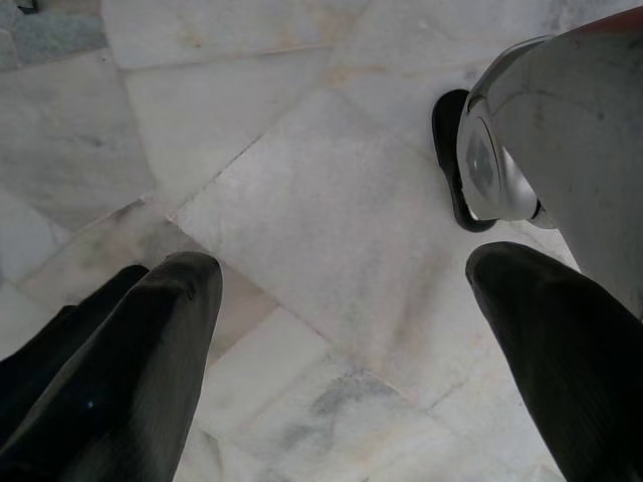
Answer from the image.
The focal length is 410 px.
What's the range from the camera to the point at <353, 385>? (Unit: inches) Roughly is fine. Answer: 27 inches.
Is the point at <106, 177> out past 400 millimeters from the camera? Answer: Yes.
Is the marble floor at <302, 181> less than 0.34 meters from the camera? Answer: No.
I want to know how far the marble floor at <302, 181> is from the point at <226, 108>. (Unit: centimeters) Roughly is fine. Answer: 16 centimeters.
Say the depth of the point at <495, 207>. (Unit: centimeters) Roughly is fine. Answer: 26 centimeters.
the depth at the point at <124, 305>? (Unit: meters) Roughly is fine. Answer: 0.07 meters.
